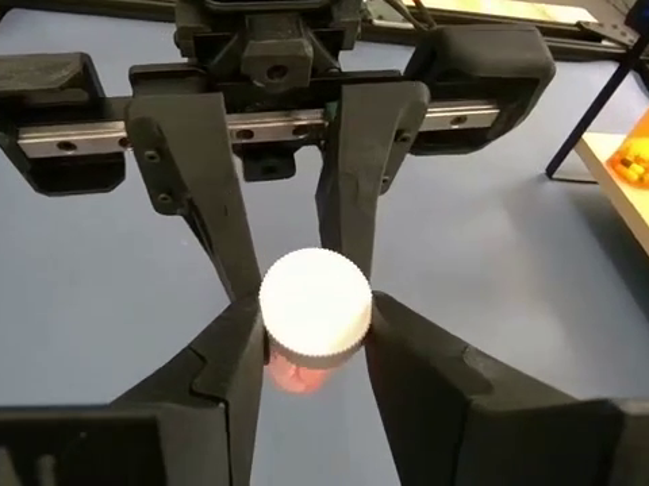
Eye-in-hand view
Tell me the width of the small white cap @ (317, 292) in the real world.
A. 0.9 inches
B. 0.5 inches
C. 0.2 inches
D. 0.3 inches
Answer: A
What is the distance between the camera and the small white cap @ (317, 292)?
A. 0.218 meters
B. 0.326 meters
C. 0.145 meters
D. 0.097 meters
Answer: D
